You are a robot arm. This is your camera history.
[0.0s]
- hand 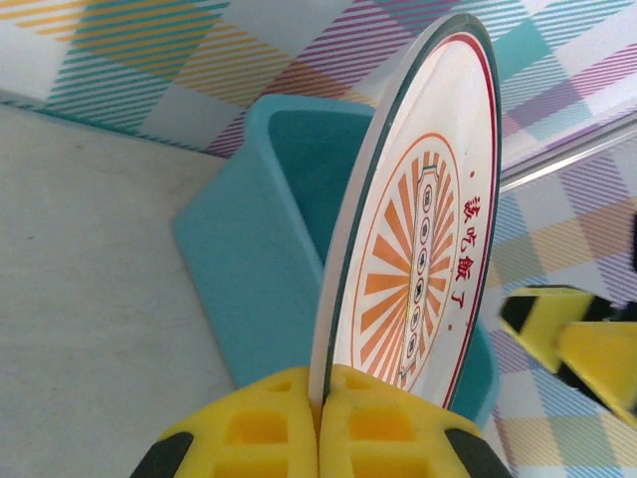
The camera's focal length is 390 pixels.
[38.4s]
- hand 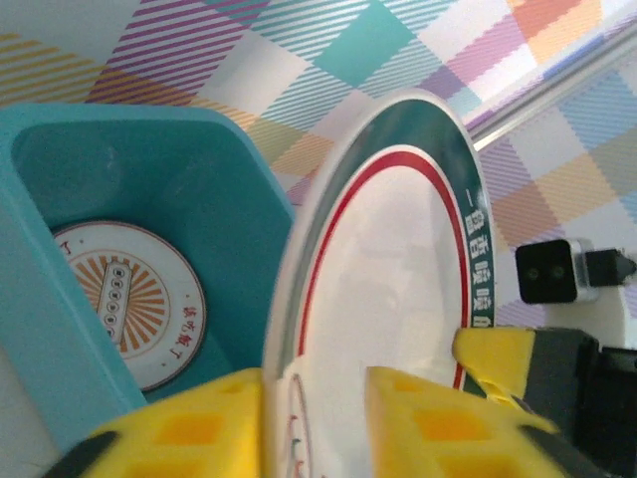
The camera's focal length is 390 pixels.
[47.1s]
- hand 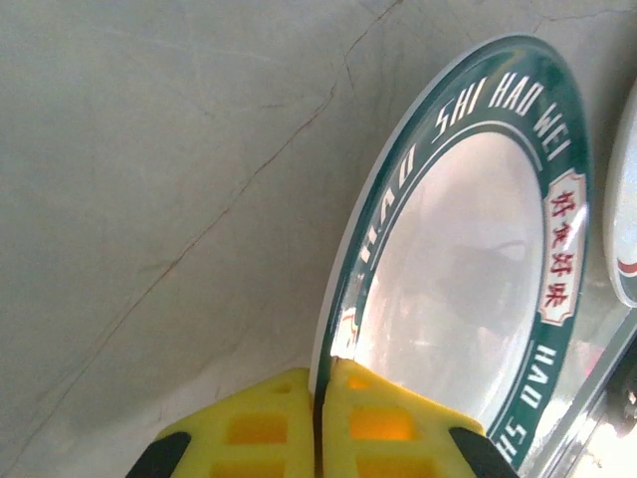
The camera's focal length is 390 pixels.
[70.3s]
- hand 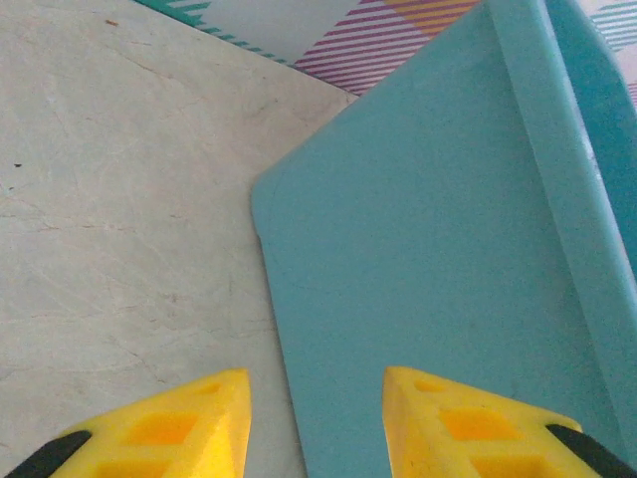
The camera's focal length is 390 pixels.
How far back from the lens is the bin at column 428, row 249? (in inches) 6.4
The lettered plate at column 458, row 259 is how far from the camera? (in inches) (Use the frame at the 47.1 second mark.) 5.7
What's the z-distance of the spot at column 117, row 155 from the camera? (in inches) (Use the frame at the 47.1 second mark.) 3.1
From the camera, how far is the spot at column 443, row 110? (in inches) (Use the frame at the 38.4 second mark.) 6.1
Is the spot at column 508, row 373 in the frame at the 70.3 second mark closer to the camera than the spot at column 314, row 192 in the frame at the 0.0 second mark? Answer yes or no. yes
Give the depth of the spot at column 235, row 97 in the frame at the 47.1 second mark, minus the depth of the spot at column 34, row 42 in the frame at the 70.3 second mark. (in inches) -4.0
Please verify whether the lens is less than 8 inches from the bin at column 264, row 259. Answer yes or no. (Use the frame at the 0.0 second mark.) no
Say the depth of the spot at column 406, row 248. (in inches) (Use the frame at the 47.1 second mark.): 5.0
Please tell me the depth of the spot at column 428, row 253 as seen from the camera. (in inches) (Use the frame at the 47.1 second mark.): 5.3
